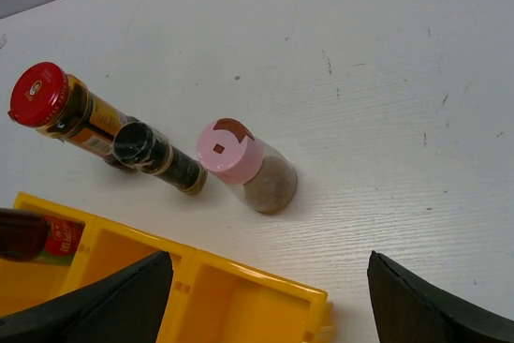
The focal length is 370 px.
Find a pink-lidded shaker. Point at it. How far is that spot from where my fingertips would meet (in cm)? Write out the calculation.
Where the fingertips would meet: pixel (269, 260), depth: about 14.9 cm
Pink-lidded shaker: pixel (252, 169), depth: about 30.4 cm
Forward = object depth - fingertip depth = 30.4 - 14.9 = 15.5 cm
Right of the fingertips: about -2.1 cm
Down from the fingertips: about -5.8 cm
Total distance = sqrt(forward^2 + right^2 + down^2) = sqrt(15.5^2 + (-2.1)^2 + (-5.8)^2) = 16.7 cm
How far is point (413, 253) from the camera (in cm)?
33.1
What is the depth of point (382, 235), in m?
0.343
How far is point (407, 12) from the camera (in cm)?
38.6
